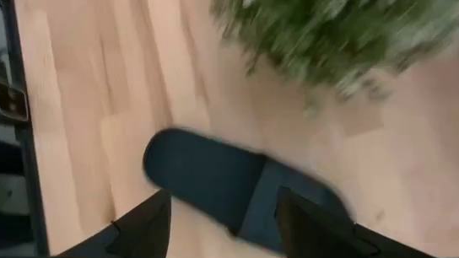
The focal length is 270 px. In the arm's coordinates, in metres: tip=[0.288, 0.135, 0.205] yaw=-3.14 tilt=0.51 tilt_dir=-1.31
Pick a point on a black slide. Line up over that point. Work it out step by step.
Black slide: at (224, 178)
Going straight down, the gripper lands at: (231, 193)
Error right in the image ≈ -0.008 m
Error up in the image ≈ 0.017 m
Image right, in the arm's axes = (cos(yaw), sin(yaw)) = (cos(-3.14), sin(-3.14)) = (-1.000, -0.002)
Image up, in the arm's axes = (-sin(yaw), cos(yaw)) = (0.002, -1.000)
Move = error right × image right + error up × image up = -0.008 × (-1.000, -0.002) + 0.017 × (0.002, -1.000) = (0.008, -0.017) m
Target = tip + move = (0.288, 0.135) + (0.008, -0.017) = (0.296, 0.118) m
Distance to move = √(0.008² + (-0.017)²) = 0.019 m
Lined up already (within 0.02 m)? 0.019 < 0.02, so yes
